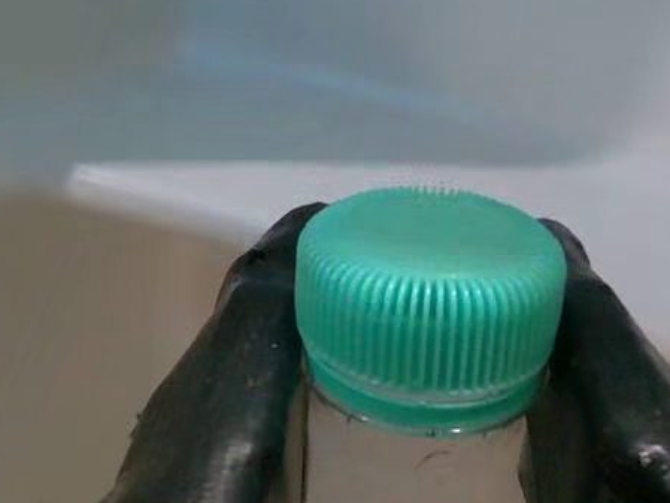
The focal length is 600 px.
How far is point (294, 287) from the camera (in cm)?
6.8
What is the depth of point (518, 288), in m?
0.061
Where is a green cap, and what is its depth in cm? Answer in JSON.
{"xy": [429, 290], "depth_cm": 5.9}
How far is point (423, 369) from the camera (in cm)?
6.1
